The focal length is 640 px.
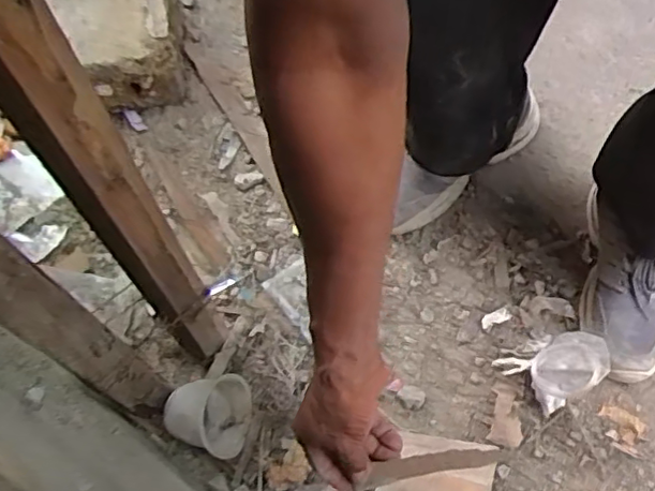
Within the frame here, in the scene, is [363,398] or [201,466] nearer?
[363,398]

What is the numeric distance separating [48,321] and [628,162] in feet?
1.799

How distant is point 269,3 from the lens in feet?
1.143

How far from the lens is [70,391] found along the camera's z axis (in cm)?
70.1

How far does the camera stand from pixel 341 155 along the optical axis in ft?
1.352

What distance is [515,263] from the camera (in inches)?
31.99

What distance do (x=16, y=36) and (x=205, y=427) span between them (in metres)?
0.431

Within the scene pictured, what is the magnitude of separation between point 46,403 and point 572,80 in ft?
2.538

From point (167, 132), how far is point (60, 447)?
0.483 meters

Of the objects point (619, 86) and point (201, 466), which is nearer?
point (201, 466)

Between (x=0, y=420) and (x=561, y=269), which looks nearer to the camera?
(x=0, y=420)

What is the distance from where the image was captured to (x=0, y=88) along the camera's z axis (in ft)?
1.562

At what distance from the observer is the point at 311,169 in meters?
0.417

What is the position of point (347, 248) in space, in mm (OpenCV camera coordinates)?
(16, 2, 453)

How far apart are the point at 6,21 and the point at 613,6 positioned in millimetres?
869

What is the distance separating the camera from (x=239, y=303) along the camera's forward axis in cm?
82.9

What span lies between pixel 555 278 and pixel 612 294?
93 millimetres

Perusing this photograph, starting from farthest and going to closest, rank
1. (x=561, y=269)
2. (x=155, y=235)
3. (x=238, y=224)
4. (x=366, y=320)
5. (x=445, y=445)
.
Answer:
(x=238, y=224)
(x=561, y=269)
(x=445, y=445)
(x=155, y=235)
(x=366, y=320)

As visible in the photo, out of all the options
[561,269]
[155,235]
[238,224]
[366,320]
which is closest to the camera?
[366,320]

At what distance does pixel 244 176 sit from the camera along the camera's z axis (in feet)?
2.985

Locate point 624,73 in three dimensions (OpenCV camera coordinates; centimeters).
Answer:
(43.3, -25.1, 90.4)

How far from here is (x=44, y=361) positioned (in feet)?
2.360

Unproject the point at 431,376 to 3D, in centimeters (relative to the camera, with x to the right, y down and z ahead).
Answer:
(12.5, 15.6, 74.7)
